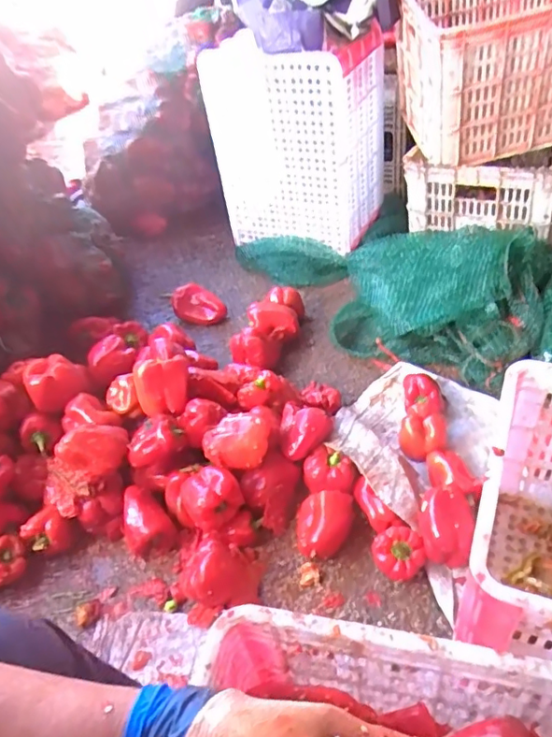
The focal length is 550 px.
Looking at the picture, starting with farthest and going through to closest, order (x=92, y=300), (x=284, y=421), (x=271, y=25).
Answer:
(x=92, y=300)
(x=271, y=25)
(x=284, y=421)

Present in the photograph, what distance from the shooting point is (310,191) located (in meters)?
1.383

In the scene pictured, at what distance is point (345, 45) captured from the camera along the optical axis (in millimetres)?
1255

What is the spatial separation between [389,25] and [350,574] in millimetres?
1226

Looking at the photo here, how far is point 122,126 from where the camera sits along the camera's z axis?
1.611 m

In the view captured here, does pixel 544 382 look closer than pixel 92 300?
Yes

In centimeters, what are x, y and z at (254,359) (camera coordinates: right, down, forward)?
(-4.2, -1.5, 114.7)

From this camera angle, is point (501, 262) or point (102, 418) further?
point (501, 262)

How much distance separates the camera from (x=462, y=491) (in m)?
0.832

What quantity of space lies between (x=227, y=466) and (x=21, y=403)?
15.09 inches

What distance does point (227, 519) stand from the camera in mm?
883

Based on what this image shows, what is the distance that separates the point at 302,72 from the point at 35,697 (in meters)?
1.266

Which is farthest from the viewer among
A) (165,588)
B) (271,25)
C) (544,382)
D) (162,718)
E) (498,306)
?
(271,25)

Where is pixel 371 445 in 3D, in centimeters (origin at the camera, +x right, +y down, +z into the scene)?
(16.1, 13.2, 91.8)

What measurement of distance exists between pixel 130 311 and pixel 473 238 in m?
0.811

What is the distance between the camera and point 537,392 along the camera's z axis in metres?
0.737

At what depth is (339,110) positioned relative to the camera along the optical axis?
1.264 m

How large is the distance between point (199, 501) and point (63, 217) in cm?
81.9

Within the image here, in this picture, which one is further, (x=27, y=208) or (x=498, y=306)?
(x=27, y=208)

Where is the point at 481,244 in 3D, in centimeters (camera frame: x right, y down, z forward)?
(41.4, -24.6, 110.0)

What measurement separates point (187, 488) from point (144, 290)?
2.556 ft

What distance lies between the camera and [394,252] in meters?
1.173

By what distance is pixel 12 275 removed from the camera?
3.962 ft
